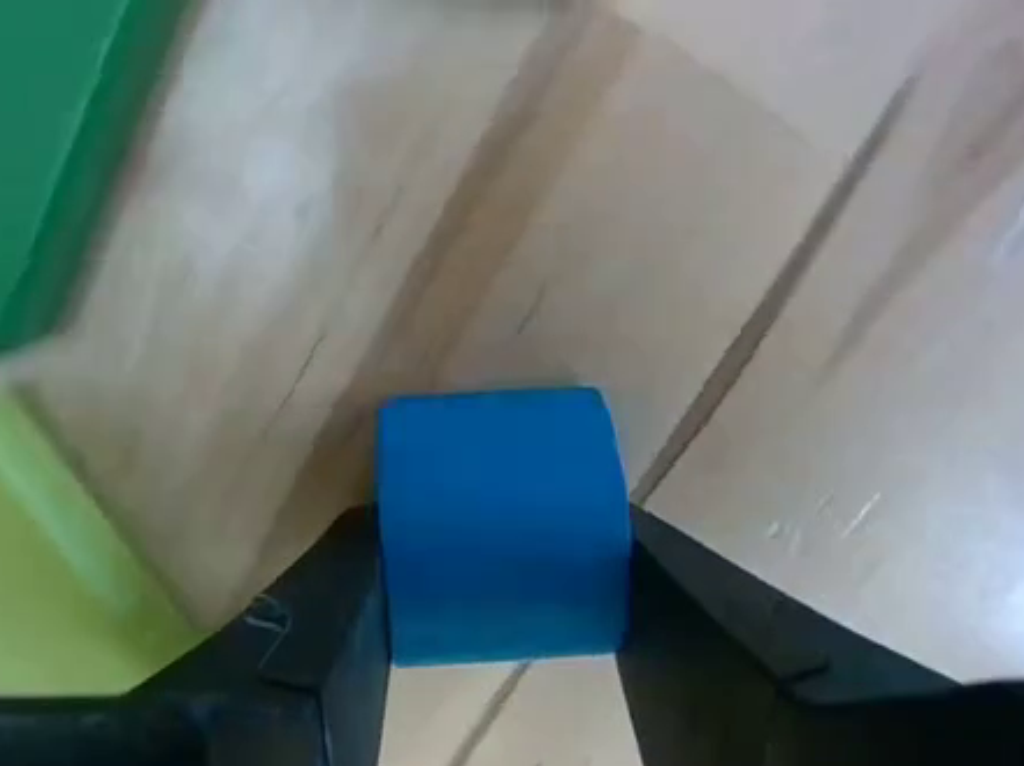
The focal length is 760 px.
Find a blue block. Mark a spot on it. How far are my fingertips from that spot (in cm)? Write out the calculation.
Where the fingertips would meet: pixel (511, 541), depth ≈ 10.9 cm
Blue block: pixel (502, 495), depth ≈ 9.2 cm
Forward = object depth - fingertip depth = 9.2 - 10.9 = -1.7 cm
Right of the fingertips ≈ -0.3 cm
Down from the fingertips ≈ -0.8 cm
Distance = sqrt(forward^2 + right^2 + down^2) = sqrt((-1.7)^2 + (-0.3)^2 + (-0.8)^2) = 1.9 cm
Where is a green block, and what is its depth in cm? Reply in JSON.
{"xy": [3, 84], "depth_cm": 8.1}
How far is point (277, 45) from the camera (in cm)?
9.2
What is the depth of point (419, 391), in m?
0.105
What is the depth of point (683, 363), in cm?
10.6
